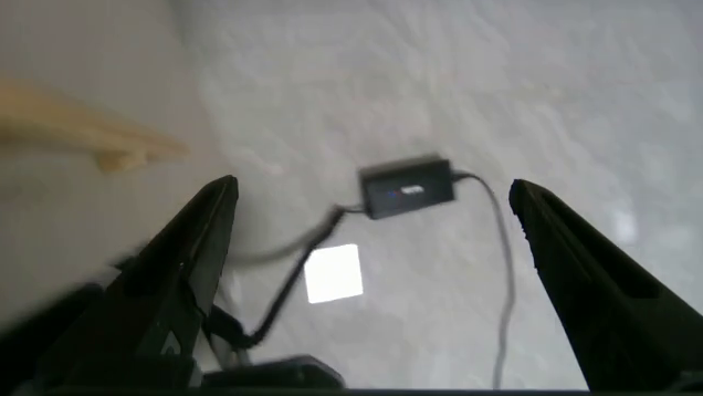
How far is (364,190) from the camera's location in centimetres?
81.0

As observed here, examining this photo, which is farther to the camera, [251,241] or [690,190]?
[690,190]

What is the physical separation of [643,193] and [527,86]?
50.8 centimetres

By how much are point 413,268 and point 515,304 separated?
32.9 cm

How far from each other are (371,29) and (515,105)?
1.319ft

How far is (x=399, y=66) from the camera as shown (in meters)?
0.807

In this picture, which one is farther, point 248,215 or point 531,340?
point 531,340

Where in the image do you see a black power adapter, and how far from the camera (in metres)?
(407,187), 0.812 metres

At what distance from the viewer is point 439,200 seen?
33.09 inches

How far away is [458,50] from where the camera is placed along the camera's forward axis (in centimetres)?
83.1

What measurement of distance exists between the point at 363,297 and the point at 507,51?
26.62 inches

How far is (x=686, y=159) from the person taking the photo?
1.063 meters

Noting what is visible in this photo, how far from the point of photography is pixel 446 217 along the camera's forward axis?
0.879 m

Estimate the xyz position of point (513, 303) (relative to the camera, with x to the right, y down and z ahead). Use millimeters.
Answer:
(435, 284, 976)

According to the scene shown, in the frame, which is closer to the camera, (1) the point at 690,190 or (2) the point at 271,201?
(2) the point at 271,201

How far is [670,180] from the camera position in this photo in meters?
1.064

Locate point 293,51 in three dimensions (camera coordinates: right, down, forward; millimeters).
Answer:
(-120, -302, 747)

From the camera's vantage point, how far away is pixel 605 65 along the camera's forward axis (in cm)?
94.3
